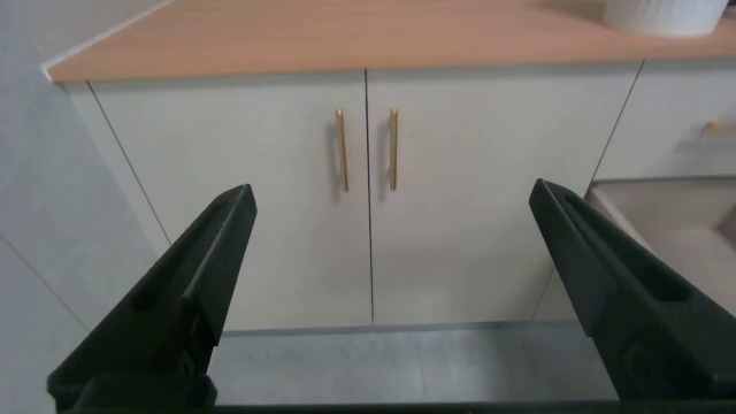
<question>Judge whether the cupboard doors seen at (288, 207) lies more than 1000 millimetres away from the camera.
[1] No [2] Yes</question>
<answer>1</answer>
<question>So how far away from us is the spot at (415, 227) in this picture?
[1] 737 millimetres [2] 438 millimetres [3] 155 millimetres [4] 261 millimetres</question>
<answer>1</answer>
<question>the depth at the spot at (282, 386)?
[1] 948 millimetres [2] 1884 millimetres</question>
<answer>1</answer>
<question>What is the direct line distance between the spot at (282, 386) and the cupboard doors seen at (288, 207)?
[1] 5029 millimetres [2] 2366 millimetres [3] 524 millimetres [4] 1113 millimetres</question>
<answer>3</answer>
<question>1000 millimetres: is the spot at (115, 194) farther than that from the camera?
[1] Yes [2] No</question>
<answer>2</answer>
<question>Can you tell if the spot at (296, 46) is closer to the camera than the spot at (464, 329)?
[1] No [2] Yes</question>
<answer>2</answer>
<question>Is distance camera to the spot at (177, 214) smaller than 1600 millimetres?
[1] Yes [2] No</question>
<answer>1</answer>
